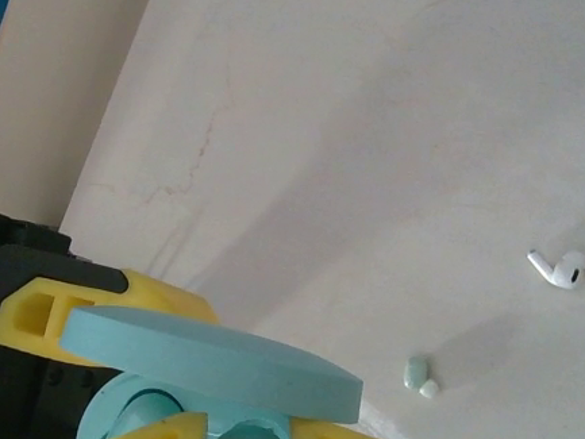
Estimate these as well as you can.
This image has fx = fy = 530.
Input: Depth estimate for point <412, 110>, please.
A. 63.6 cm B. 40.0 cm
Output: B. 40.0 cm
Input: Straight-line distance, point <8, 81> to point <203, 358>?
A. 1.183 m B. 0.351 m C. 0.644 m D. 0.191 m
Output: C. 0.644 m
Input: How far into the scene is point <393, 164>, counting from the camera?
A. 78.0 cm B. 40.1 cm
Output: B. 40.1 cm
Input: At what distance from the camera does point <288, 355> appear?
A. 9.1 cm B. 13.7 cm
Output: A. 9.1 cm
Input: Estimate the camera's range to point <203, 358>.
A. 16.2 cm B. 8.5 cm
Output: B. 8.5 cm
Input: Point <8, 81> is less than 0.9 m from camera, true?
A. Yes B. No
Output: A. Yes
